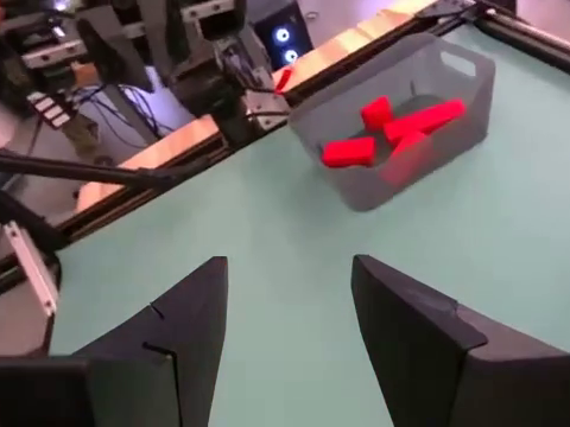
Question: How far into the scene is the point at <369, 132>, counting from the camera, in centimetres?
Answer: Around 51.2 cm.

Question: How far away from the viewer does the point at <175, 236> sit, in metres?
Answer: That's 0.539 m.

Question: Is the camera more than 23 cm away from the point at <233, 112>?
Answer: Yes

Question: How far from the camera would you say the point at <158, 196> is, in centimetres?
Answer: The depth is 61.8 cm.

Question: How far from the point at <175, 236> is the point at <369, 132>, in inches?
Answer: 11.9 in

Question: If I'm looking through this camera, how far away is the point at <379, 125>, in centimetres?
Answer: 50.2 cm from the camera.

